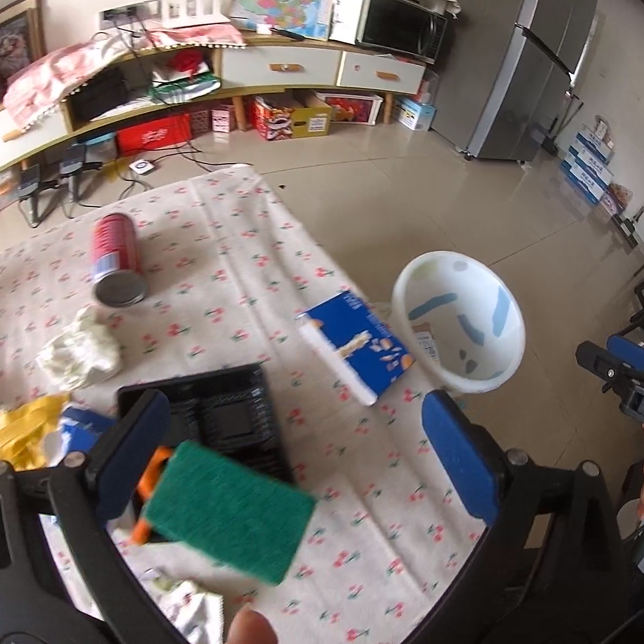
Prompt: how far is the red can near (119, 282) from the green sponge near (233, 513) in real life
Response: I get 20.5 cm.

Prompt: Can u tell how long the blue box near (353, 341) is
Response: Around 9.0 cm long.

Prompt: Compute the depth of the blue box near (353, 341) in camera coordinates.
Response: Close to 24.7 cm.

